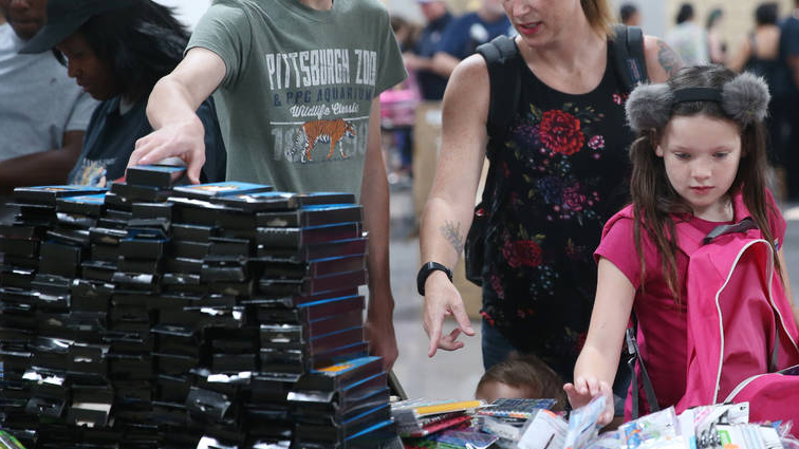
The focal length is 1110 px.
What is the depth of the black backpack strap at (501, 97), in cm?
247.3
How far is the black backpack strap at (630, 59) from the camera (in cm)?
253.7
